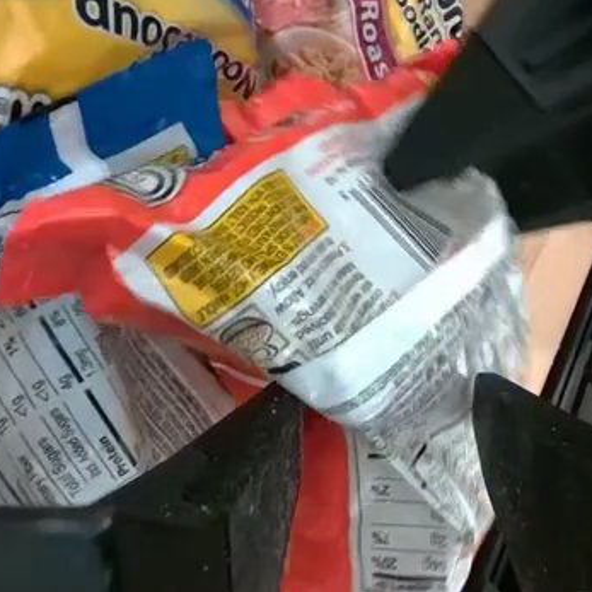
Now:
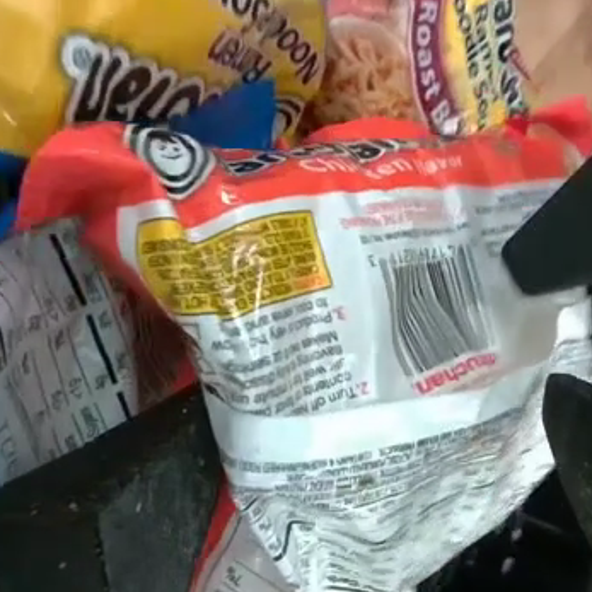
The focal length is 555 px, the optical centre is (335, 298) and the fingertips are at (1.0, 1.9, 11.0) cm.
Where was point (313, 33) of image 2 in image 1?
[240, 49]
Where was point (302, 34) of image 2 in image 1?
[231, 54]
